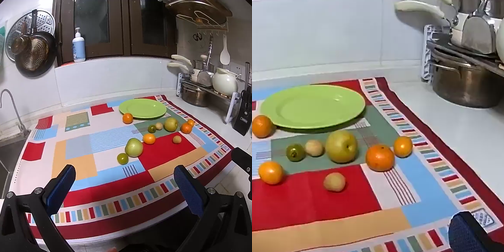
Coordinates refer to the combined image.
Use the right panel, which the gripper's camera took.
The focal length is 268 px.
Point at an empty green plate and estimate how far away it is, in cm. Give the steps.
Position in the image: (313, 106)
Endpoints: (258, 109), (365, 106)
Apparent size = √((365 - 258)² + (109 - 106)²) = 107 px
Real size ≈ 22.1 cm
Depth = focal length × real size / apparent size = 268 × 22.1 / 107 = 55.4 cm
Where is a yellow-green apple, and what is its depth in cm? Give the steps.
Position in the image: (341, 146)
Endpoints: (325, 147), (358, 147)
Apparent size = 358 - 325 = 33 px
Real size ≈ 5.0 cm
Depth = focal length × real size / apparent size = 268 × 5.0 / 33 = 40.6 cm
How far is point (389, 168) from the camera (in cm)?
38.2
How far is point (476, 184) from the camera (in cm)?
35.0
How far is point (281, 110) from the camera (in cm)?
56.5
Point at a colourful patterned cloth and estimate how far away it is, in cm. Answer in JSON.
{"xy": [310, 217], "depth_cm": 31.0}
